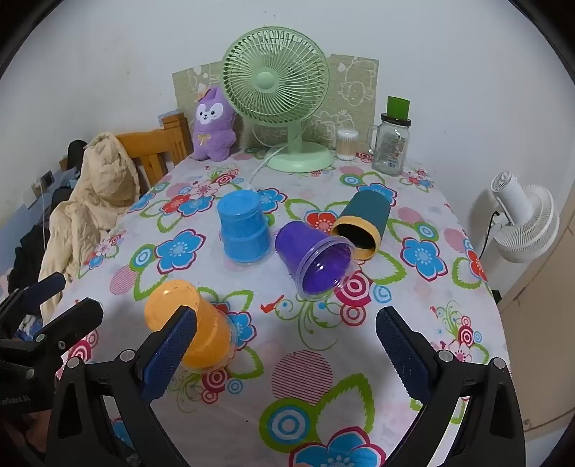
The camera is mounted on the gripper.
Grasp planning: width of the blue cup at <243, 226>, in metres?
0.059m
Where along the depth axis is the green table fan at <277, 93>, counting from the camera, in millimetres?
329mm
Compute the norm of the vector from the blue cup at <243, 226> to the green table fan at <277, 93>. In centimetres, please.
26.5cm
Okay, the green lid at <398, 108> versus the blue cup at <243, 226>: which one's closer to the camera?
The blue cup
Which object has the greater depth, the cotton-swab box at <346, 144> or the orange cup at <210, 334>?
The cotton-swab box
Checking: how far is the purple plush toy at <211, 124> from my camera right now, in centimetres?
49.7cm
